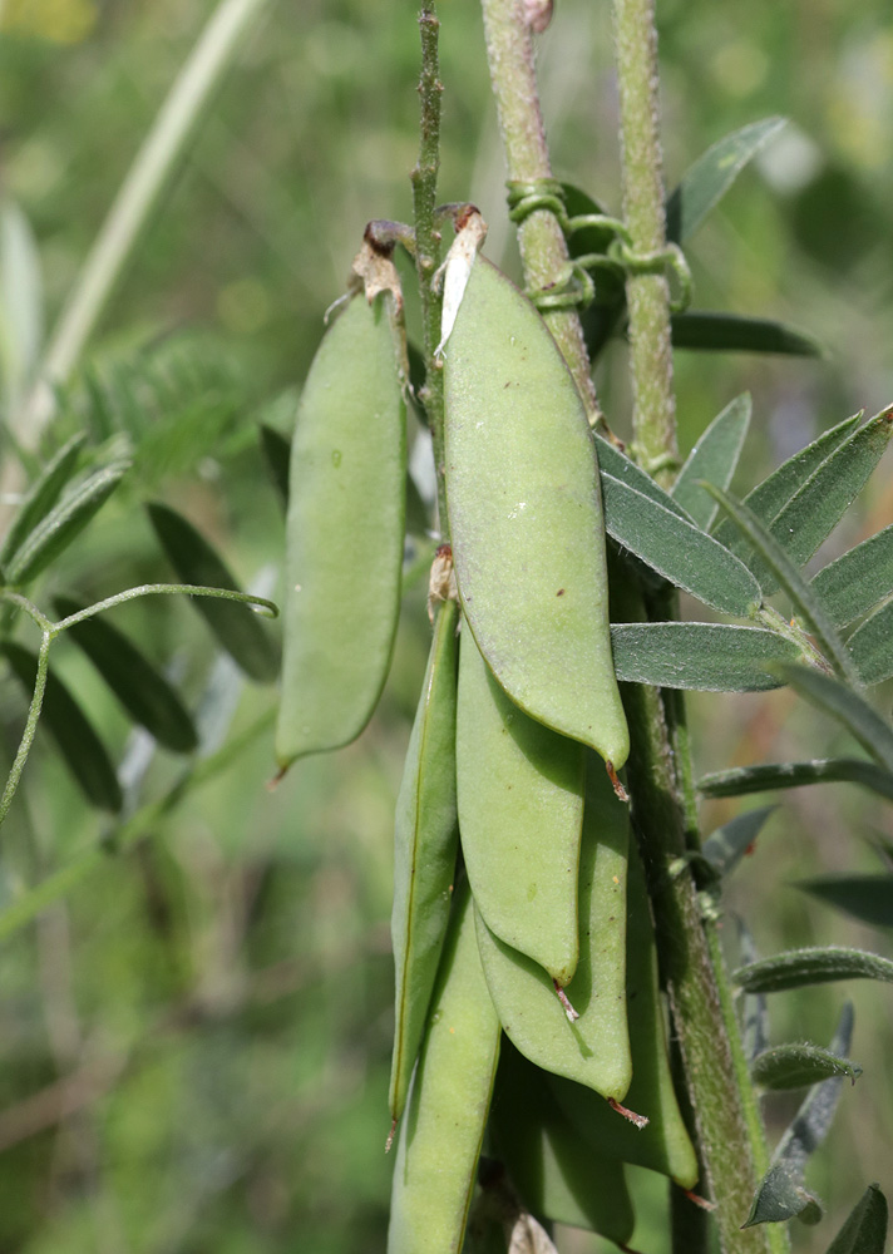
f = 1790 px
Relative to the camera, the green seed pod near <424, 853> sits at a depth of 3.9 inches.
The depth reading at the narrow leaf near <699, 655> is 3.8 inches.
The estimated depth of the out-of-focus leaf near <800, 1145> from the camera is 4.5 inches.
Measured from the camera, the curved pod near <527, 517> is 3.8 inches away.
